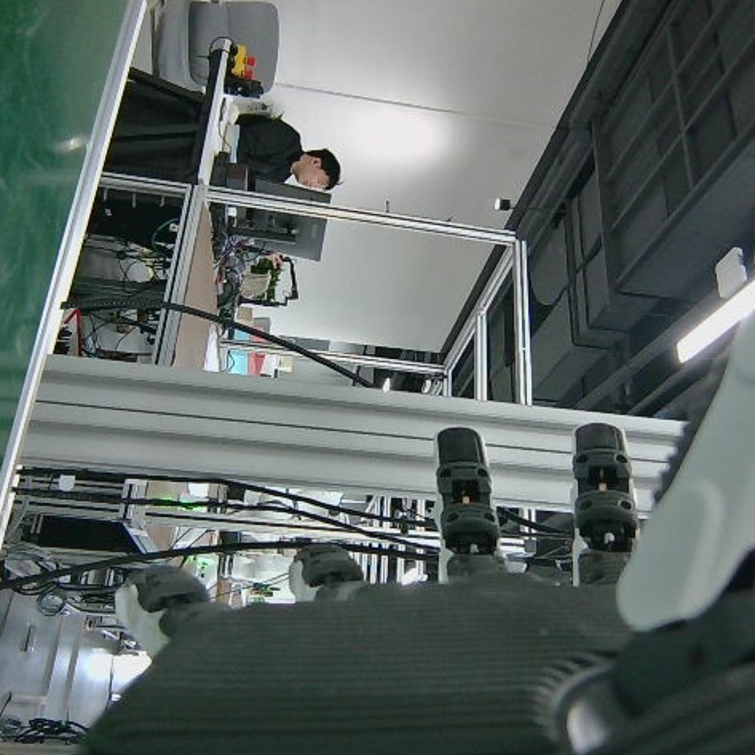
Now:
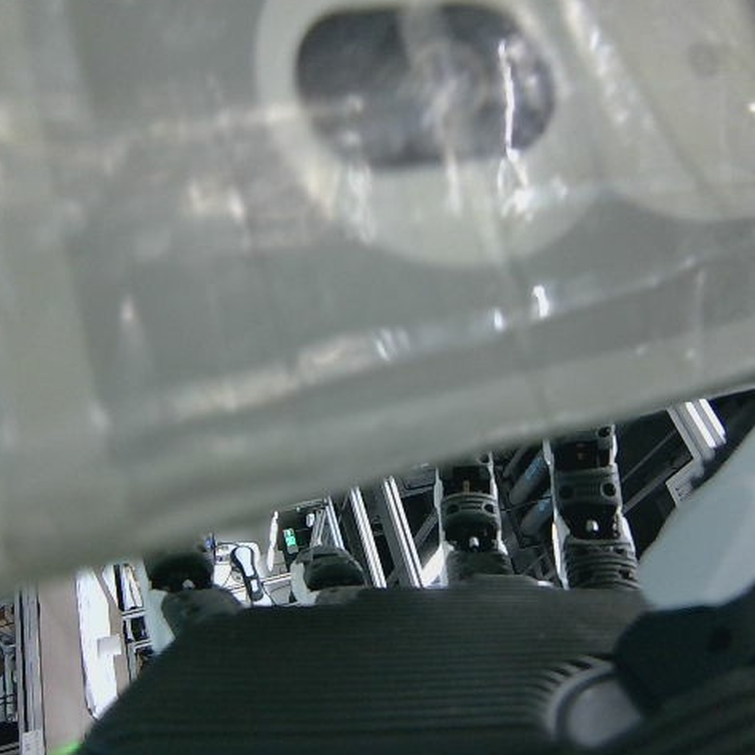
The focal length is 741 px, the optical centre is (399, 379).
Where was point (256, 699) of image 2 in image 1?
moved
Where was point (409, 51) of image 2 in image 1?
out of view
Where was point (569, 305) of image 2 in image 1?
out of view
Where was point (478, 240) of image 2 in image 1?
out of view
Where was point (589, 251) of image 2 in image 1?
out of view
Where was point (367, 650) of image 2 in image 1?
moved
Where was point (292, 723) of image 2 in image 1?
moved
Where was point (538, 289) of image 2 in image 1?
out of view
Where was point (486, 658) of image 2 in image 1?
moved
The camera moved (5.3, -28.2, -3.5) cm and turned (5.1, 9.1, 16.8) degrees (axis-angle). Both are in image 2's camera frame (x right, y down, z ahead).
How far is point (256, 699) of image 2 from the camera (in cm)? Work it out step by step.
In image 1: it moved, so can't triangulate
Estimated depth ~ 13.0 cm
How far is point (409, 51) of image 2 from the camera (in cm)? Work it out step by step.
In image 1: out of view, so can't triangulate
Estimated depth ~ 18.3 cm
